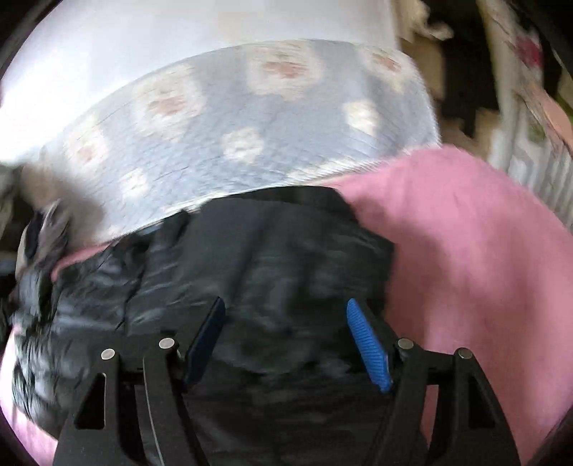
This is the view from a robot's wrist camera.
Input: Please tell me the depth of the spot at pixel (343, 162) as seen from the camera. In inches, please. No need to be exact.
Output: 19 in
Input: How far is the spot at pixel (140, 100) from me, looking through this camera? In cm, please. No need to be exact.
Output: 38 cm
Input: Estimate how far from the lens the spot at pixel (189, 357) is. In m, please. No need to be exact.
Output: 0.06 m
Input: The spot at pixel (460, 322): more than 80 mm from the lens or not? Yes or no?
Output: yes
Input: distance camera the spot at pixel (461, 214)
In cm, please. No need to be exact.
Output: 24 cm
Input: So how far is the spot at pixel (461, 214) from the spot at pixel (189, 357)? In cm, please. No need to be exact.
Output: 34 cm
